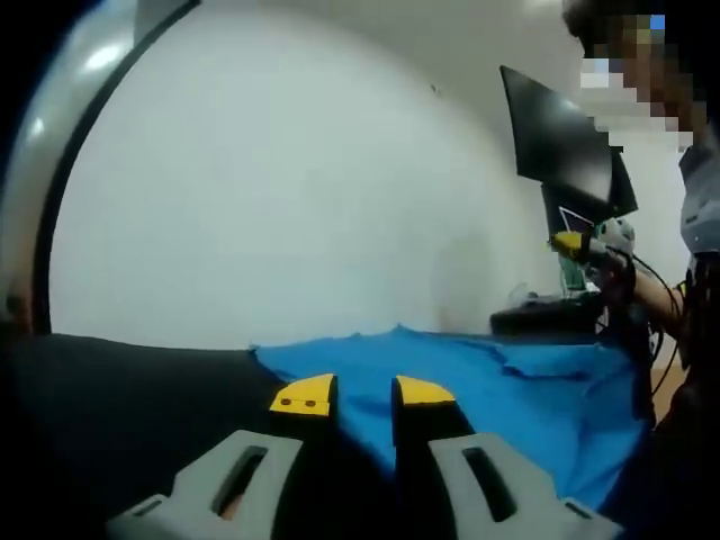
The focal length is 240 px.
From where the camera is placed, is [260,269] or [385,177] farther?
[385,177]

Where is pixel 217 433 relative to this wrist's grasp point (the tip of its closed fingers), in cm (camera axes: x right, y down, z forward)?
(-12.2, 8.8, 1.2)

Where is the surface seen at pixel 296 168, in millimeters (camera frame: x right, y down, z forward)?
(-209, -311, 655)

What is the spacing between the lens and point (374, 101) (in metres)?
0.893

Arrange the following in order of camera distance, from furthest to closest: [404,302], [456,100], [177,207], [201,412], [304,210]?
[456,100] → [404,302] → [304,210] → [177,207] → [201,412]

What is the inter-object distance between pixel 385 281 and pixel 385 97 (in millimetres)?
904

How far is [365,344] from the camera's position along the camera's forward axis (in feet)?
1.729

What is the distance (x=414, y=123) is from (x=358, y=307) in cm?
97.9

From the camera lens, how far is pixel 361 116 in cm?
83.6

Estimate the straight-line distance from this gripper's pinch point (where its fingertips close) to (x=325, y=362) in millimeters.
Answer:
283

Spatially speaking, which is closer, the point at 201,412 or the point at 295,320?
the point at 201,412

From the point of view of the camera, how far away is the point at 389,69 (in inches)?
40.24

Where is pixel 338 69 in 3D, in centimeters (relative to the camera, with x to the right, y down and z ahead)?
(-12.4, -91.6, 78.8)

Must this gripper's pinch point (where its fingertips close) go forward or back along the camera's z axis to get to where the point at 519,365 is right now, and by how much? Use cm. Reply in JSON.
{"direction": "forward", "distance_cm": 15.0}

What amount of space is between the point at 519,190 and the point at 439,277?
1558mm

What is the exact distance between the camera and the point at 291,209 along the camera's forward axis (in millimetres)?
639

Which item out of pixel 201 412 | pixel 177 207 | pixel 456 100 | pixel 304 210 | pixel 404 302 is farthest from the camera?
pixel 456 100

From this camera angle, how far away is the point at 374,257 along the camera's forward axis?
31.39 inches

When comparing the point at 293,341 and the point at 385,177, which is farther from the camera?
the point at 385,177

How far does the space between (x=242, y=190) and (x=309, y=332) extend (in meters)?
0.433

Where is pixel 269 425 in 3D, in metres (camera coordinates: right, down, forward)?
(-0.031, 0.051, 0.061)

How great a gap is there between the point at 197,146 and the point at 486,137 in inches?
78.02

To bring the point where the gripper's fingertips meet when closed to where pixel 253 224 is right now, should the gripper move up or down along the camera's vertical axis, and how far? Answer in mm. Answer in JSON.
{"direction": "up", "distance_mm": 172}

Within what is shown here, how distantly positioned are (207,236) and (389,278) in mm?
595

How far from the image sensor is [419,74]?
121.2cm

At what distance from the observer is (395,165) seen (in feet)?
3.006

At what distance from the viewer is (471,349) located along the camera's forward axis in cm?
43.4
